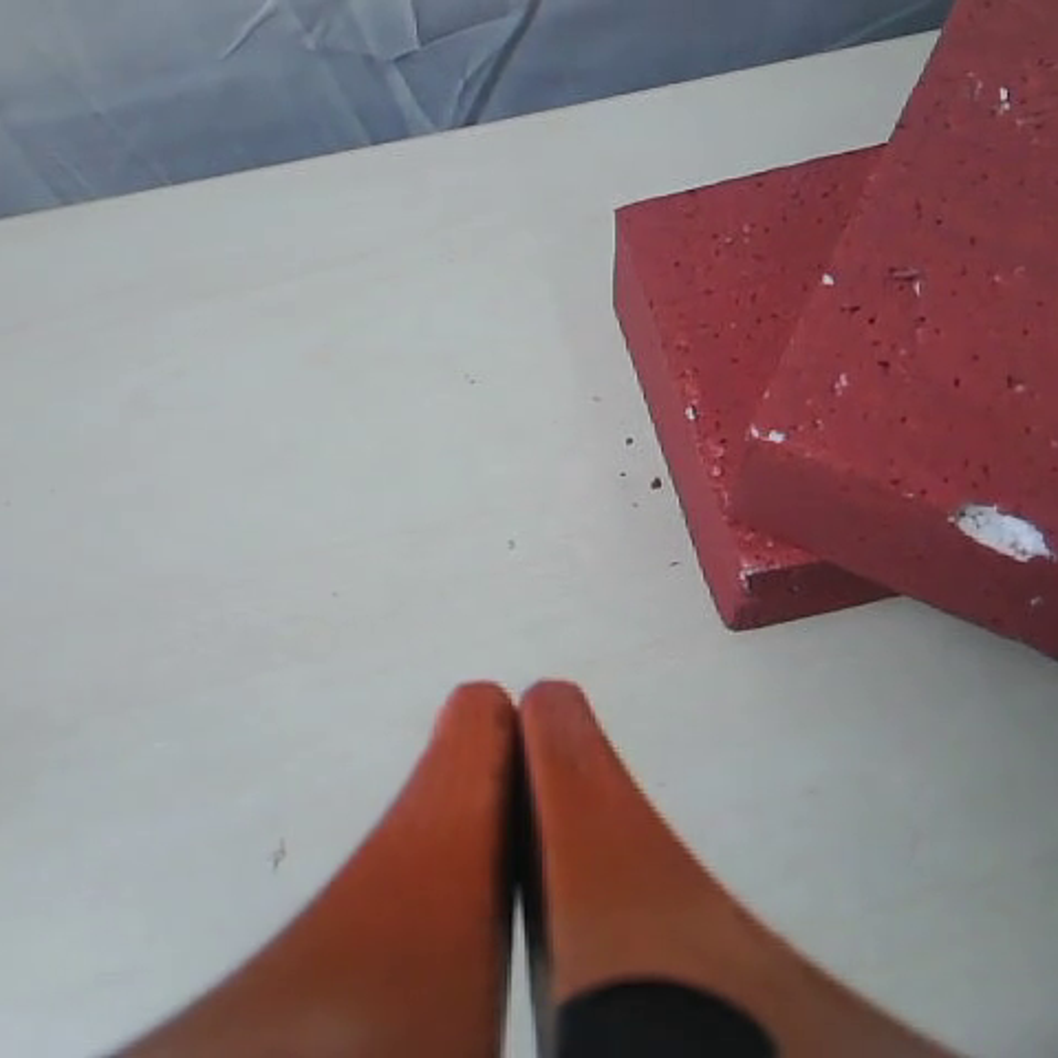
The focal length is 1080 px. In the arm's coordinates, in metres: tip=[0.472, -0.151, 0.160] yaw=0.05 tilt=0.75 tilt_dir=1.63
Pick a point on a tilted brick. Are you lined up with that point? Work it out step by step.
Tilted brick: at (1037, 289)
Where the gripper would land if lowered vertically: (511, 864)
Error right in the picture ≈ 0.113 m
Error up in the picture ≈ 0.113 m
Picture right, in the arm's axes = (cos(yaw), sin(yaw)) = (cos(0.05), sin(0.05)) = (0.999, 0.050)
Picture up, in the arm's axes = (-sin(yaw), cos(yaw)) = (-0.050, 0.999)
Move = error right * picture right + error up * picture up = 0.113 * (0.999, 0.050) + 0.113 * (-0.050, 0.999) = (0.107, 0.119) m
Goal = tip + move = (0.472, -0.151) + (0.107, 0.119) = (0.579, -0.032) m
Distance to move = sqrt(0.107^2 + 0.119^2) = 0.160 m
Lined up (within 0.02 m)? 0.160 >= 0.02, so no
